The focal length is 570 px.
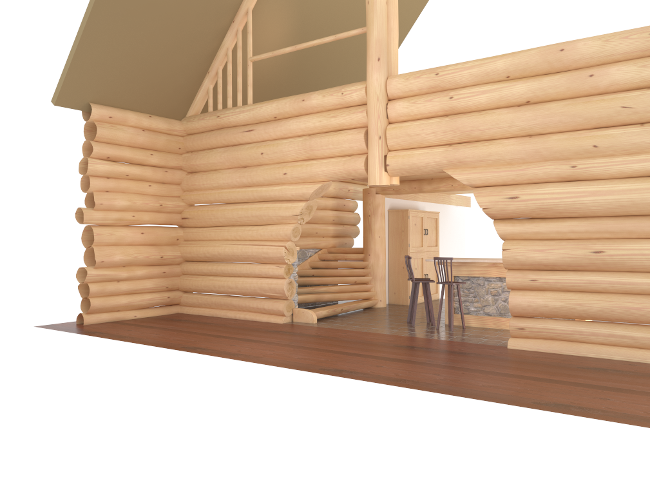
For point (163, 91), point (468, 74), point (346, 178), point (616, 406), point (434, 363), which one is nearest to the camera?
point (616, 406)

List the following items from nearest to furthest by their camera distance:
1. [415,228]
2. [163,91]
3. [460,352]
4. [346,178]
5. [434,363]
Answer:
[434,363], [460,352], [346,178], [163,91], [415,228]

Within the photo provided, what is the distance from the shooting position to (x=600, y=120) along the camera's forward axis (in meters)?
7.96

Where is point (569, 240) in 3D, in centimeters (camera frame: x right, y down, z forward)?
(352, -5, 825)

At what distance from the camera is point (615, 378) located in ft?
21.9

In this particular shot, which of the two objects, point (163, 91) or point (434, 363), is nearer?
point (434, 363)

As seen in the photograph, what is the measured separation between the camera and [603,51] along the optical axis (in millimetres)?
7926

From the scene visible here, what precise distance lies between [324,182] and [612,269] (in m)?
5.18

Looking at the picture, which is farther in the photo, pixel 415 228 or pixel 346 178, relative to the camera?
pixel 415 228

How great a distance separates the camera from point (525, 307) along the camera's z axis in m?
8.50

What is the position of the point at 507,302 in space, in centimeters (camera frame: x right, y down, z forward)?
(333, 107, 1043)

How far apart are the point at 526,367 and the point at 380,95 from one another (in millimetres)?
5178

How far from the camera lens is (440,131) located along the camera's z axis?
30.5ft

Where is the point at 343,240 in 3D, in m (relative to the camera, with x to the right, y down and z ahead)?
(0.48, -0.08, 15.09)

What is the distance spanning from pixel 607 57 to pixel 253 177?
671 cm

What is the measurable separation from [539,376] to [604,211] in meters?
2.66

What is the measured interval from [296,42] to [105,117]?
4986 millimetres

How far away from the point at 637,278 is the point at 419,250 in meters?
7.29

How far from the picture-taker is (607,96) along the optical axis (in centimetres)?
792

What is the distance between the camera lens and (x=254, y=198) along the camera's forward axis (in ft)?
38.8

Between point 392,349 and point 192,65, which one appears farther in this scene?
point 192,65

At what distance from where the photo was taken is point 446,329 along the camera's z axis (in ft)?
34.4

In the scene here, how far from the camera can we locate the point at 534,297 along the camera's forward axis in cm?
844
